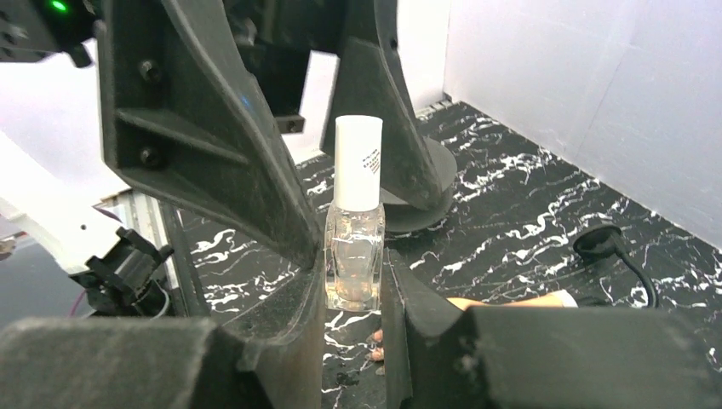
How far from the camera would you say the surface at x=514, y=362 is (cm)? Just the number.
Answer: 3.2
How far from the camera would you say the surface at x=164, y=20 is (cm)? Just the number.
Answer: 11.3
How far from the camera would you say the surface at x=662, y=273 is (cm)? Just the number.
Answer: 53.4
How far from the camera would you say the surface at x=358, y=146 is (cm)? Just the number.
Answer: 11.8
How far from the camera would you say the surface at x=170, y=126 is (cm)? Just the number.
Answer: 11.9
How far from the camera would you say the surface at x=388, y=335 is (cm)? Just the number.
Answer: 10.5
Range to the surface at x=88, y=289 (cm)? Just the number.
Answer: 43.0
